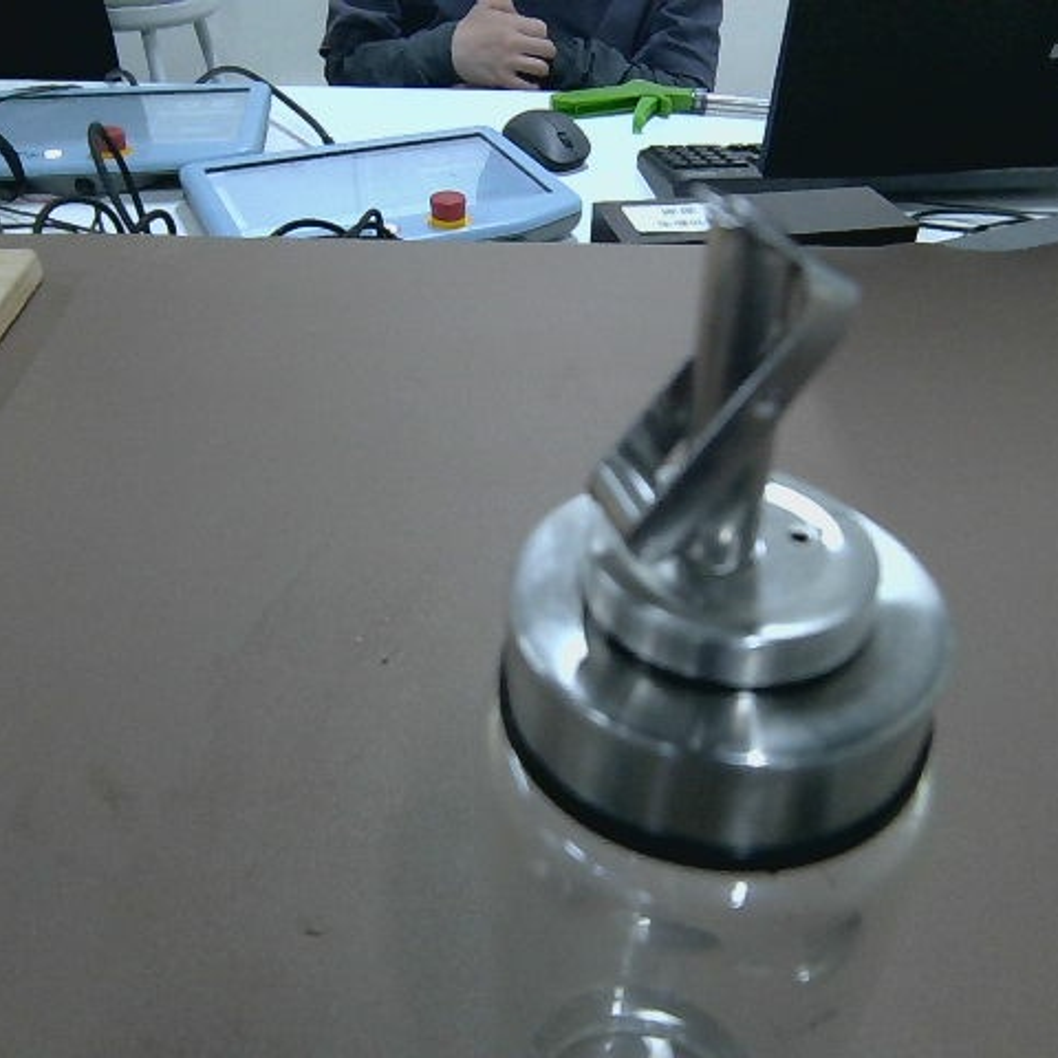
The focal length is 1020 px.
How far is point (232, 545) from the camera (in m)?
0.376
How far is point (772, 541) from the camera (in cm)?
11.2
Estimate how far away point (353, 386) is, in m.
0.467
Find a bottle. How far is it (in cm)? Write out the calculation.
Location: (724, 660)
Edge pixels: (509, 615), (945, 666)
Apparent span = √((945 - 509)² + (666 - 615)²) = 439 px
Real span ≈ 4.7 cm
Distance = focal length × real span / apparent span = 1020 × 4.7 / 439 = 10.9 cm
